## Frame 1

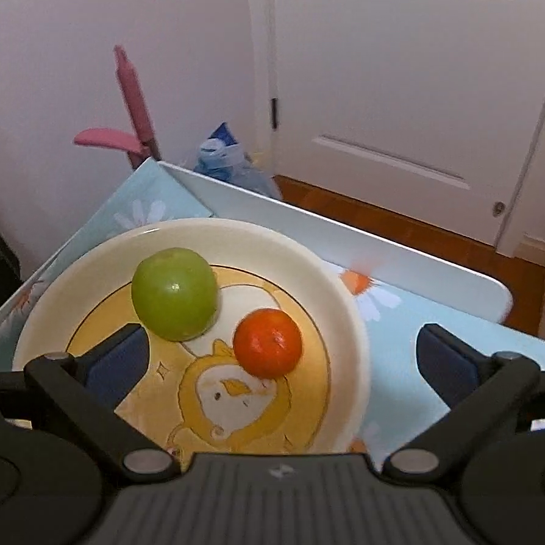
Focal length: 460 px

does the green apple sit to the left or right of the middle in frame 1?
left
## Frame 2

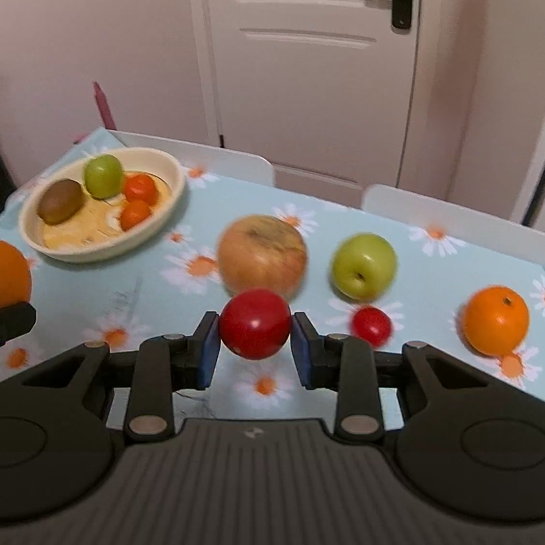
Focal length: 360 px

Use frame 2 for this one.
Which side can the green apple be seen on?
right
